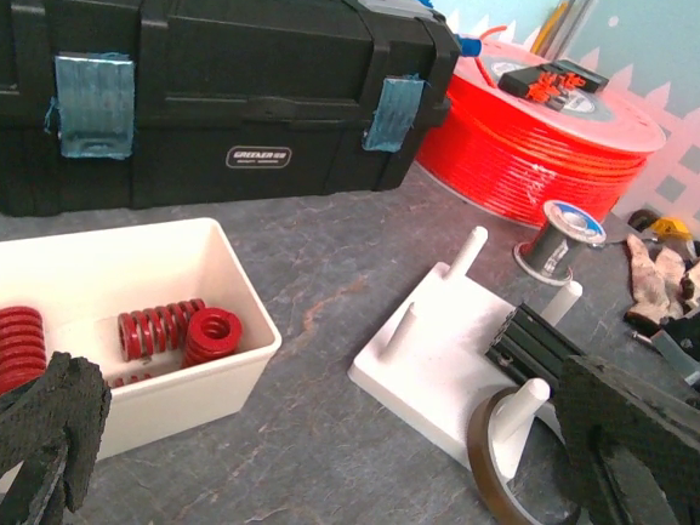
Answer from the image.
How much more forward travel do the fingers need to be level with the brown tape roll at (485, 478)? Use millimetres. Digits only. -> 120
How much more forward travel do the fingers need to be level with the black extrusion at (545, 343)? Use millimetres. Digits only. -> 220
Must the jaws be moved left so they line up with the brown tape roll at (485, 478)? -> no
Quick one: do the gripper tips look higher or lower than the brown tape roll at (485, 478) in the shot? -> higher
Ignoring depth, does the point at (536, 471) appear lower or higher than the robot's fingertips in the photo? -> lower
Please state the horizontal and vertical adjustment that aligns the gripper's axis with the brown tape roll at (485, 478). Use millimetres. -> 88 right; 177 down
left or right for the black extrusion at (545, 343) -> right
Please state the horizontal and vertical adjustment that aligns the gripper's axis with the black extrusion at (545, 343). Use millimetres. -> 158 right; 155 down
